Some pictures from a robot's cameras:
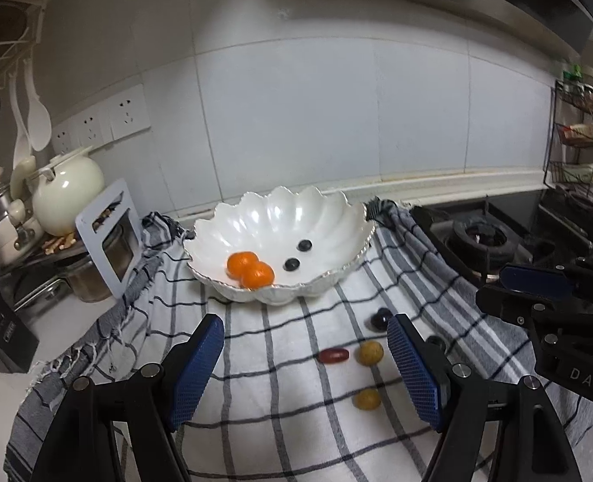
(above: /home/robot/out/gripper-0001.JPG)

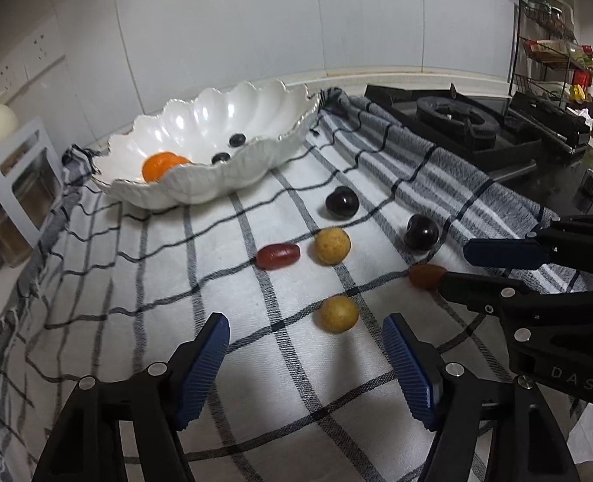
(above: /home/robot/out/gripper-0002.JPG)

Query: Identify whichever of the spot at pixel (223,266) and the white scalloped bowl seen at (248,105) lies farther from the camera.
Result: the white scalloped bowl seen at (248,105)
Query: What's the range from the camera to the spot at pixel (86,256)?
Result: 22.9 centimeters
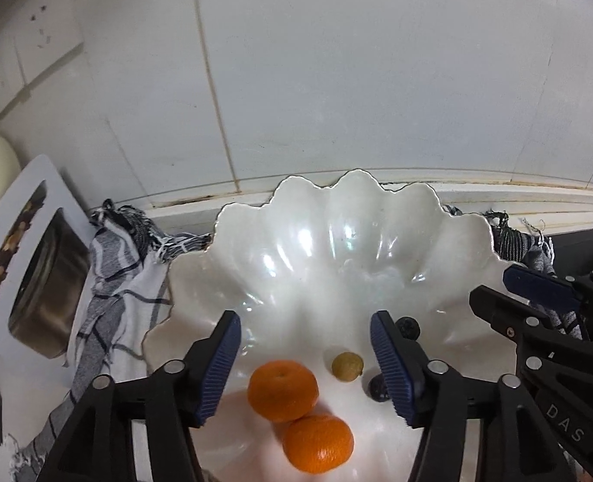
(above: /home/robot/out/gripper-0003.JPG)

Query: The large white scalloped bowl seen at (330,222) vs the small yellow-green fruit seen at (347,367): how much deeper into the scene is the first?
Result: 7.2 centimeters
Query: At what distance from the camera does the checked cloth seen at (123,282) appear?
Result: 22.9 centimeters
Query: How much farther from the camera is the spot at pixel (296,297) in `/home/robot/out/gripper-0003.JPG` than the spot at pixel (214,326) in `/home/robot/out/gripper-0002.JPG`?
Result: 11.8 centimeters
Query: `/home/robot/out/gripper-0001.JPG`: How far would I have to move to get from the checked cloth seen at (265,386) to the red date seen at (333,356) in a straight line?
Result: 7.8 centimeters
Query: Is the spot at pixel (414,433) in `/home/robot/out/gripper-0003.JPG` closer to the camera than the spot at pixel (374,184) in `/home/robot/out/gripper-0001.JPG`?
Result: yes
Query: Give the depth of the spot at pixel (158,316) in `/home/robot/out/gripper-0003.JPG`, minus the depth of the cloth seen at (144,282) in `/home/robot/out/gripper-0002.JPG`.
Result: 3.4 centimeters
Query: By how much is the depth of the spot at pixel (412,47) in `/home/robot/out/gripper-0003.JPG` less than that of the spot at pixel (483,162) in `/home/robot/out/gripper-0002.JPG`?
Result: 4.6 centimeters
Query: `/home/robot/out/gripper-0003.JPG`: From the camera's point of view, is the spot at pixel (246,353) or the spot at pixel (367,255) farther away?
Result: the spot at pixel (367,255)
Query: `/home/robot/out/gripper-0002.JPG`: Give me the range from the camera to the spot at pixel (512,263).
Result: 11.6 centimeters
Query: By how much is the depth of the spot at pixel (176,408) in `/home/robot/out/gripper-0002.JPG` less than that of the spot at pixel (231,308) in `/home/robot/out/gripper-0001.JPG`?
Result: 28.6 centimeters
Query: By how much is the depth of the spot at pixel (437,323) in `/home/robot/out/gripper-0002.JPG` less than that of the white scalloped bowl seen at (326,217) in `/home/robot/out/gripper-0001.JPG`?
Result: 32.7 centimeters
